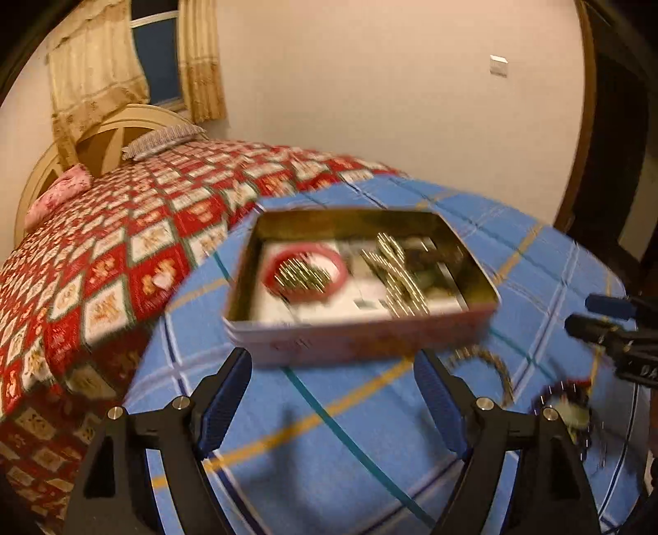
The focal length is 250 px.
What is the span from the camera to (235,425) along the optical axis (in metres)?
0.13

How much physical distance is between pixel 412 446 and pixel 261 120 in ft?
8.47

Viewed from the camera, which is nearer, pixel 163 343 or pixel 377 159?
pixel 163 343

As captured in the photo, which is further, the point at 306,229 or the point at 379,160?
the point at 379,160

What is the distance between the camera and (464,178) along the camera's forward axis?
3.640 ft

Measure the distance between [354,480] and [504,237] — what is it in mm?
337

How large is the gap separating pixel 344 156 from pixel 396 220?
17.22 inches

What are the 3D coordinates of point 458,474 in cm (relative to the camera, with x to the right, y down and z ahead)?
(7.7, 11.6, 10.6)

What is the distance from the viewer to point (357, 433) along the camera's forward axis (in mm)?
136

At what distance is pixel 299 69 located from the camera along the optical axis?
54.52 inches

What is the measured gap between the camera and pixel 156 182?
24.78 inches

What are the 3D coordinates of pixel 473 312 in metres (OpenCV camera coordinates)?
(0.096, 0.020, 0.152)

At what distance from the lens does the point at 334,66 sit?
120.3 cm

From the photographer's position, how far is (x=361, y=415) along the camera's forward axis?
145mm

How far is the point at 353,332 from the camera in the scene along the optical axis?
151 millimetres

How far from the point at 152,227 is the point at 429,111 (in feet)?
4.38

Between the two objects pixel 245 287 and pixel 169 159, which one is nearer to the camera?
pixel 245 287
